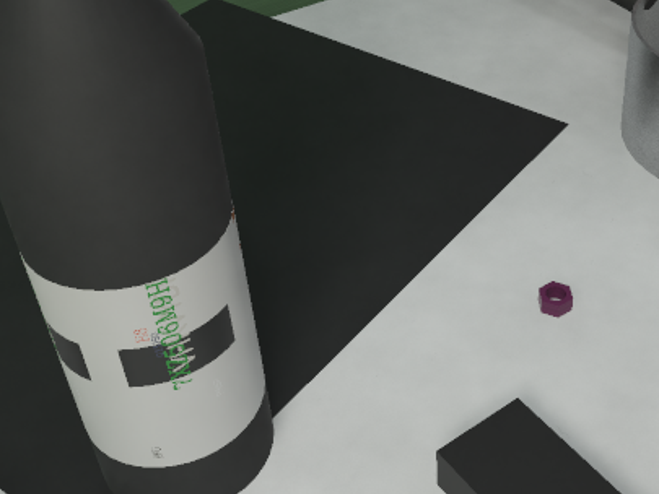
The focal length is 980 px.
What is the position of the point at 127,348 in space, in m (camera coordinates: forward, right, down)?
(0.430, -0.082, 0.042)

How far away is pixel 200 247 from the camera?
415 millimetres

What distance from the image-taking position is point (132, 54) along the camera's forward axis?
1.175 ft

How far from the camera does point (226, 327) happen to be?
0.45m

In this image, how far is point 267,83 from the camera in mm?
807

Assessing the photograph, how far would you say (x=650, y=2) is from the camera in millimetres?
693

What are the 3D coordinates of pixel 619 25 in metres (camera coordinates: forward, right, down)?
(0.843, 0.257, -0.198)

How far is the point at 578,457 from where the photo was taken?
1.561 ft

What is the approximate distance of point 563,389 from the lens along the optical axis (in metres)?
0.54

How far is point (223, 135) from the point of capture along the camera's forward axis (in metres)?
0.76

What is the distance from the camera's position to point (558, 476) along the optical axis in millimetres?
469
